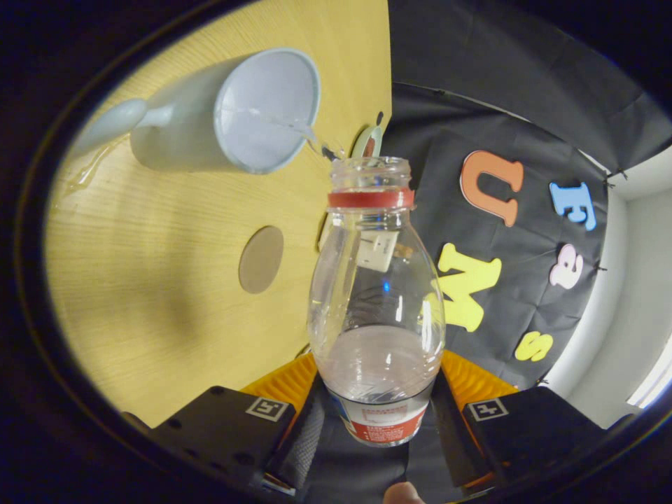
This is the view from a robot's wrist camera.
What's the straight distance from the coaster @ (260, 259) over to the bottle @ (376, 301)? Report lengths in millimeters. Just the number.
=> 259
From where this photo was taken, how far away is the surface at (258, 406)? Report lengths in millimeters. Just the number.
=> 68
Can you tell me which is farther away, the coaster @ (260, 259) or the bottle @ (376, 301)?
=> coaster
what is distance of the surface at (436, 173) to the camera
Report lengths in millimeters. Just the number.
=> 781
